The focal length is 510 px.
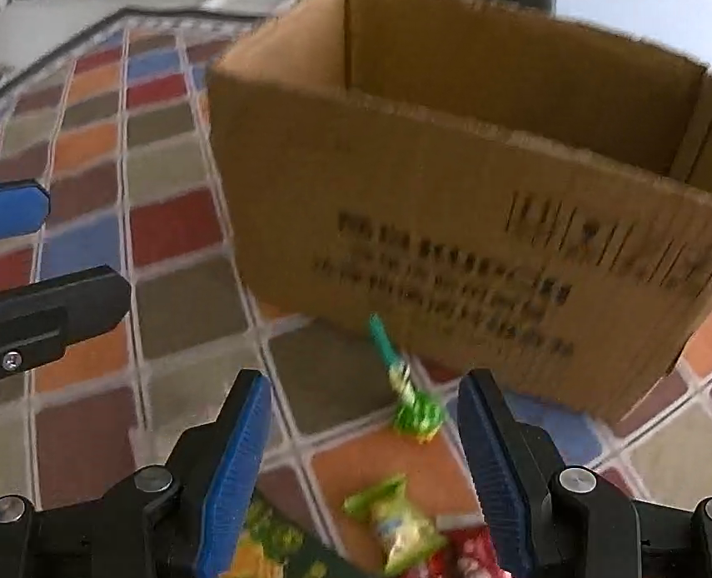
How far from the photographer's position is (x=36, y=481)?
9.06 inches

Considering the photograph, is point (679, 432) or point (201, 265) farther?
point (201, 265)

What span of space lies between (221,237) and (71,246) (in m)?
0.122

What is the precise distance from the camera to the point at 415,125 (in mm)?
169

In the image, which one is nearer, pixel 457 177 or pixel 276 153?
pixel 457 177

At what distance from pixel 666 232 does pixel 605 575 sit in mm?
133

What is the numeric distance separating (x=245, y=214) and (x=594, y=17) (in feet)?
4.377

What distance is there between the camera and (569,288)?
0.191m

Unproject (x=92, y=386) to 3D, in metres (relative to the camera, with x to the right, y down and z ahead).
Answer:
(-0.154, 0.060, 0.271)

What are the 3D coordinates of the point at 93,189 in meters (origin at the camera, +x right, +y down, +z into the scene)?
(-0.221, -0.079, 0.385)

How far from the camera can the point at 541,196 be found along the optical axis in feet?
0.548

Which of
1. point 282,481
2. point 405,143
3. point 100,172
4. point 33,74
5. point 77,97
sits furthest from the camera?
point 33,74

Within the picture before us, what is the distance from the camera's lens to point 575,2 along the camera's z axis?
113.8cm

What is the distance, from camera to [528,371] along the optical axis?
0.243 metres

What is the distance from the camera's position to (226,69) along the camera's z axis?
19.4 centimetres

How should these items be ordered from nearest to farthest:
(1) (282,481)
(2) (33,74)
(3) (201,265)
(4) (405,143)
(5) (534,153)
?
(5) (534,153), (4) (405,143), (1) (282,481), (3) (201,265), (2) (33,74)

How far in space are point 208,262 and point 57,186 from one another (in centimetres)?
18.8

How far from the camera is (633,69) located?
24.0 cm

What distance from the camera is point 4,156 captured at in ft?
1.405

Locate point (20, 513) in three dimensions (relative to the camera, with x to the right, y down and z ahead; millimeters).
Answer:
(-54, 38, 64)

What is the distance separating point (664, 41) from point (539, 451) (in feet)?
4.827

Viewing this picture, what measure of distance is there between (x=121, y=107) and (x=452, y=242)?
16.78 inches

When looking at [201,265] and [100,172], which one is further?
[100,172]
